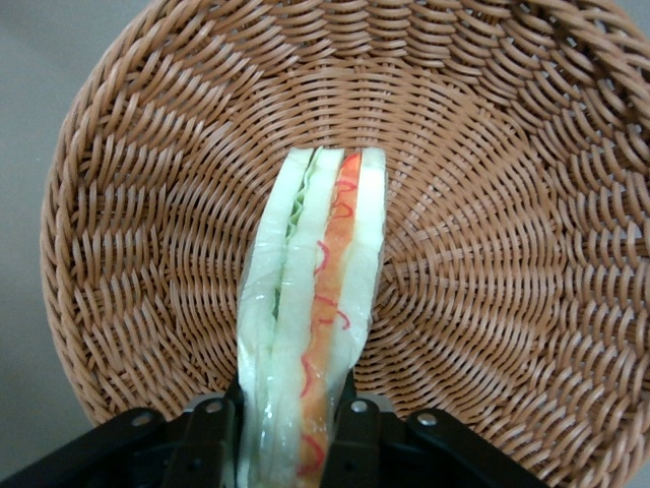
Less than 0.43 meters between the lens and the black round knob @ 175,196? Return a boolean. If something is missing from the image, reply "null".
null
The basket weave @ 486,224 — depth in m? If something is missing from the image, reply "null".
About 0.200 meters.
Estimate depth: the surface at 120,63. Report lengths in m.
About 0.164 meters.
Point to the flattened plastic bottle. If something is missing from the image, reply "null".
null
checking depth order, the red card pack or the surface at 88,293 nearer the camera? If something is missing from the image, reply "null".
null
What's nearer the camera in this picture, the surface at 20,365 or the sandwich? If something is missing from the image, reply "null".
The sandwich.
